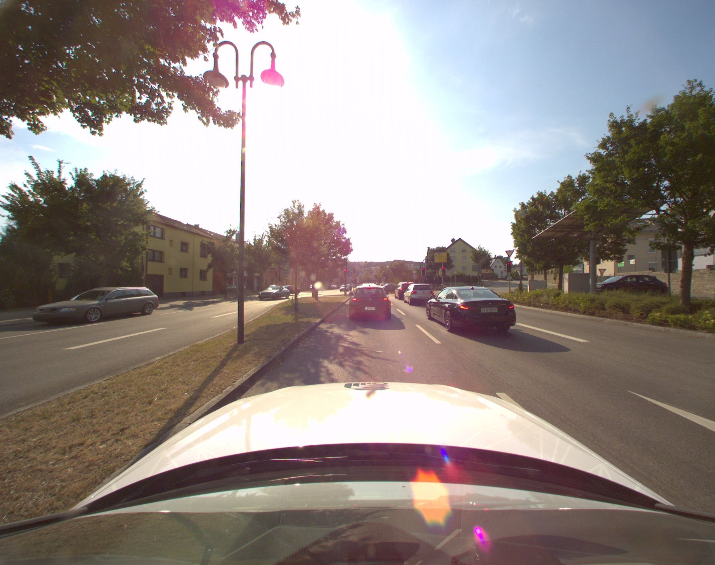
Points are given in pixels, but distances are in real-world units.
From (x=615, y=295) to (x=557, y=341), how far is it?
8.97 meters

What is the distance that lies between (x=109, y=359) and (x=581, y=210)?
52.8ft

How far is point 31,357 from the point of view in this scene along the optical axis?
5.79 m

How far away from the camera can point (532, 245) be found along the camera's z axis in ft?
59.3

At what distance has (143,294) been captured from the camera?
14.2 metres

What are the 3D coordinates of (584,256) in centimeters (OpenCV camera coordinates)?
(1592, -173, 1917)

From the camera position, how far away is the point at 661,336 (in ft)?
22.8

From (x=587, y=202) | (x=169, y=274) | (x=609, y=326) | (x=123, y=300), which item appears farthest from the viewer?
(x=169, y=274)

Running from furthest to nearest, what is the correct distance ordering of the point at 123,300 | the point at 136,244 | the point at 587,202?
the point at 136,244
the point at 123,300
the point at 587,202

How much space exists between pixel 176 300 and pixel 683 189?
32896mm

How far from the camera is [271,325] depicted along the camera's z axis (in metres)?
8.84

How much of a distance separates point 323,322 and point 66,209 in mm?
13575

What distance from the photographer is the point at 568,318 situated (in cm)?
1084

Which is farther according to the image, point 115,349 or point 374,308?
point 374,308

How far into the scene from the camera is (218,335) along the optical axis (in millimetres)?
7904

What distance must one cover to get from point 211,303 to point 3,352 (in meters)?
17.1

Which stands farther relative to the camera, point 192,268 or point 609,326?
point 192,268

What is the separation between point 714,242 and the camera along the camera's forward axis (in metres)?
9.96

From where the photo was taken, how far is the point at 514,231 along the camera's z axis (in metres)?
20.3

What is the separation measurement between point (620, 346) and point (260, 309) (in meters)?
15.9

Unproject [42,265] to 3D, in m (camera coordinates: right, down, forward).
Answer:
(-25.05, -1.21, 20.96)

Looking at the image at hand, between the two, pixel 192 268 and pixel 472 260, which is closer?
pixel 192 268

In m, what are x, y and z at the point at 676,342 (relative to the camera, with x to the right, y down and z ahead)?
(7.54, 1.45, 6.41)
